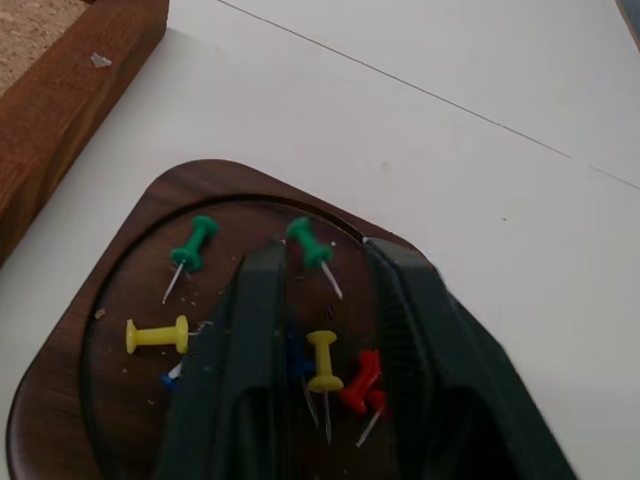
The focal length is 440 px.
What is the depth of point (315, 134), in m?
0.161
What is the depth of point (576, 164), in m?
0.210
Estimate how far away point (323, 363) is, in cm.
10.4
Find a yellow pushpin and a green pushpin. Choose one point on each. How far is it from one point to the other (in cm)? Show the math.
Yellow pushpin: at (161, 338), depth ≈ 9.6 cm
Green pushpin: at (187, 258), depth ≈ 10.8 cm
Gap across the image ≈ 1.7 cm
Depth gap = 10.8 - 9.6 = 1.2 cm
Total distance = sqrt(gap across the image^2 + depth gap^2) = sqrt(1.7^2 + 1.2^2) = 2.1 cm
